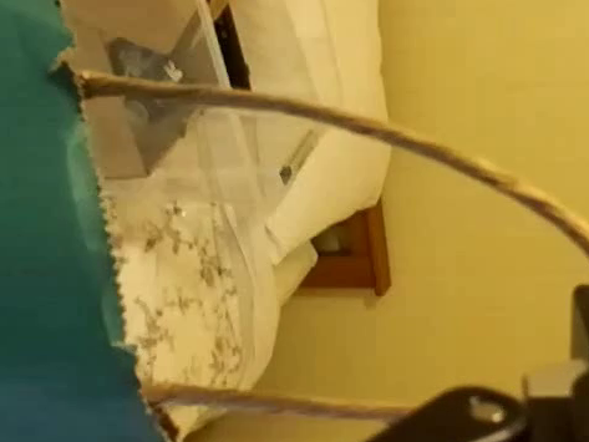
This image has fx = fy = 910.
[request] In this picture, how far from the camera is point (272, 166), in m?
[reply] Along the camera's viewing axis, point (272, 166) is 1.229 m out.
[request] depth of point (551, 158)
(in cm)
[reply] From the viewpoint of this photo, point (551, 158) is 170.4 cm away.
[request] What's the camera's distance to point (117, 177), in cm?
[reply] Point (117, 177) has a depth from the camera of 120.5 cm.
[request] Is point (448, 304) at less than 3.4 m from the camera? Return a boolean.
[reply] true
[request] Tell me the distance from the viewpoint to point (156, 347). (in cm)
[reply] The depth of point (156, 347) is 130.8 cm.
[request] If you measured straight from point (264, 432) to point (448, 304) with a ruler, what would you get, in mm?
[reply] Measured point to point, point (264, 432) and point (448, 304) are 440 mm apart.
